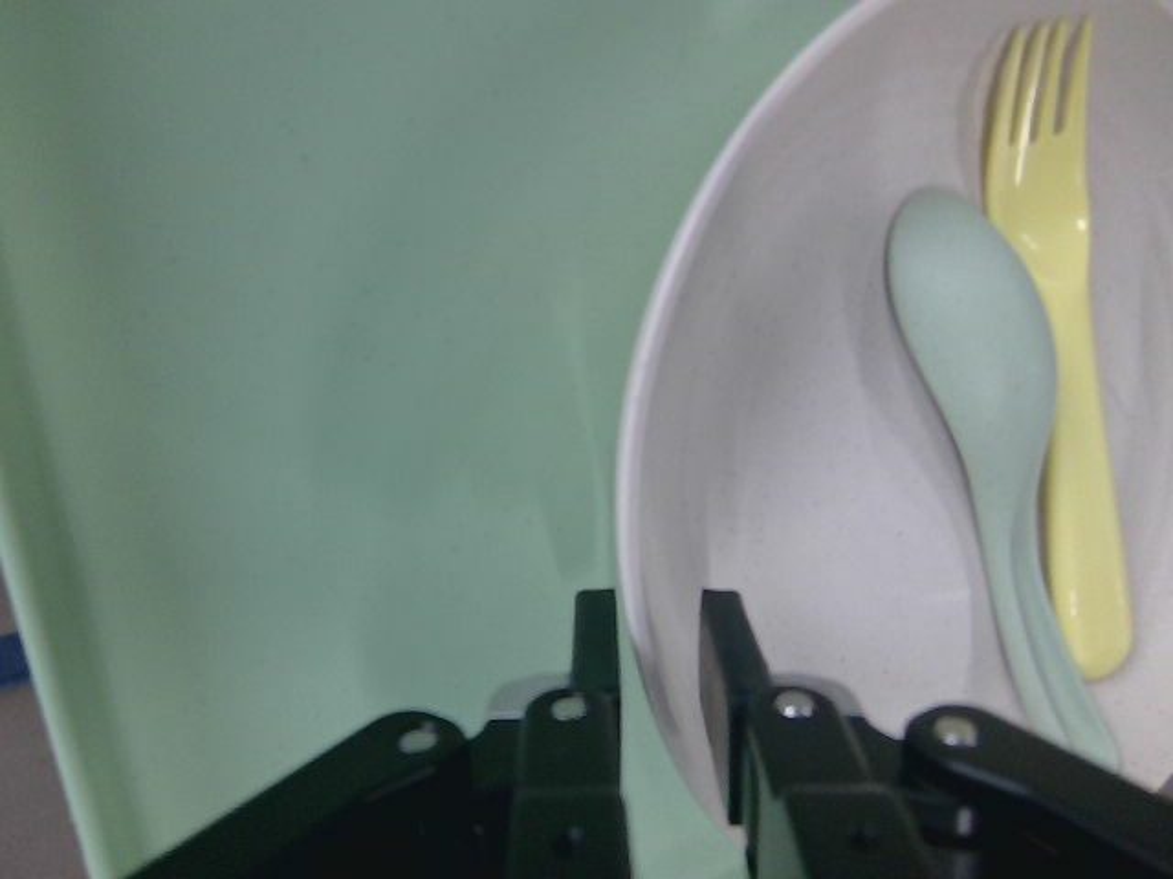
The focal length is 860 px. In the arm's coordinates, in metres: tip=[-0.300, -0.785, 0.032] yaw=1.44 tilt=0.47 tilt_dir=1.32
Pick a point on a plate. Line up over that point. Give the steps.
Plate: pixel (792, 477)
Where the gripper would land: (663, 644)
Gap right in the image ≈ 0.045 m
Gap up in the image ≈ 0.019 m
Image right, in the arm's axes = (cos(yaw), sin(yaw)) = (cos(1.44), sin(1.44)) = (0.130, 0.991)
Image up, in the arm's axes = (-sin(yaw), cos(yaw)) = (-0.991, 0.130)
Move = gap right × image right + gap up × image up = 0.045 × (0.130, 0.991) + 0.019 × (-0.991, 0.130) = (-0.013, 0.047) m
Goal = tip + move = (-0.300, -0.785) + (-0.013, 0.047) = (-0.313, -0.738) m
Distance to move = √((-0.013)² + 0.047²) = 0.049 m
Lined up before moving (within 0.02 m)? 0.049 ≥ 0.02, so no
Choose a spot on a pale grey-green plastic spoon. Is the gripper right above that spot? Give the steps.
Pale grey-green plastic spoon: pixel (972, 315)
Where the gripper would land: (663, 644)
Gap right in the image ≈ 0.082 m
Gap up in the image ≈ 0.054 m
Image right, in the arm's axes = (cos(yaw), sin(yaw)) = (cos(1.44), sin(1.44)) = (0.130, 0.991)
Image up, in the arm's axes = (-sin(yaw), cos(yaw)) = (-0.991, 0.130)
Move = gap right × image right + gap up × image up = 0.082 × (0.130, 0.991) + 0.054 × (-0.991, 0.130) = (-0.043, 0.088) m
Goal = tip + move = (-0.300, -0.785) + (-0.043, 0.088) = (-0.343, -0.697) m
Distance to move = √((-0.043)² + 0.088²) = 0.098 m
Lined up (within 0.02 m)? 0.098 ≥ 0.02, so no
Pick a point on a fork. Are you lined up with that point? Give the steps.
Fork: pixel (1036, 136)
Where the gripper would land: (663, 644)
Gap right in the image ≈ 0.103 m
Gap up in the image ≈ 0.092 m
Image right, in the arm's axes = (cos(yaw), sin(yaw)) = (cos(1.44), sin(1.44)) = (0.130, 0.991)
Image up, in the arm's axes = (-sin(yaw), cos(yaw)) = (-0.991, 0.130)
Move = gap right × image right + gap up × image up = 0.103 × (0.130, 0.991) + 0.092 × (-0.991, 0.130) = (-0.078, 0.114) m
Goal = tip + move = (-0.300, -0.785) + (-0.078, 0.114) = (-0.378, -0.671) m
Distance to move = √((-0.078)² + 0.114²) = 0.138 m
Lined up (within 0.02 m)? 0.138 ≥ 0.02, so no
